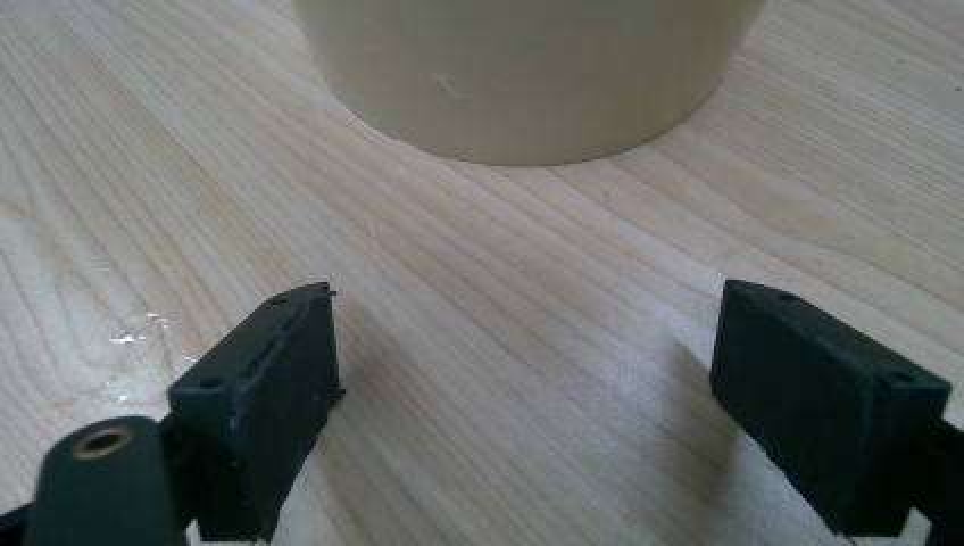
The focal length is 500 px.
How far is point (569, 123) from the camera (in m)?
0.117
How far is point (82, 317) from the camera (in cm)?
10.9
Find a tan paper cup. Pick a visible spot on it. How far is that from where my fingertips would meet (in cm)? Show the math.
Where the fingertips would meet: pixel (520, 301), depth ≈ 11.2 cm
Tan paper cup: pixel (510, 83), depth ≈ 10.6 cm
Forward = object depth - fingertip depth = 10.6 - 11.2 = -0.6 cm
Right of the fingertips ≈ -0.3 cm
Down from the fingertips ≈ -4.7 cm
Straight-line distance = √(forward² + right² + down²) = √((-0.6)² + (-0.3)² + (-4.7)²) = 4.7 cm
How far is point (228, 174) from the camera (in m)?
0.130
